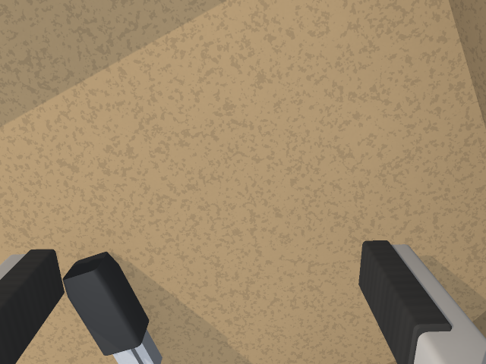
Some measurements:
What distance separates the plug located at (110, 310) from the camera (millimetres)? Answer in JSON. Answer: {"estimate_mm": 120}
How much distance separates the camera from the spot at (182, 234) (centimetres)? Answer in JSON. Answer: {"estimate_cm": 12.6}
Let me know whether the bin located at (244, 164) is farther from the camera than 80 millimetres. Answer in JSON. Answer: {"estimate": true}
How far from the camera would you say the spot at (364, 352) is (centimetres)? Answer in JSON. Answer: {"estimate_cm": 14.2}
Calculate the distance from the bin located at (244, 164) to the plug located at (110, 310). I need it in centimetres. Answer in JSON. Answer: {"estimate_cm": 6.2}
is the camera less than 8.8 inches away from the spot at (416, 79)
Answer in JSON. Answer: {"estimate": true}
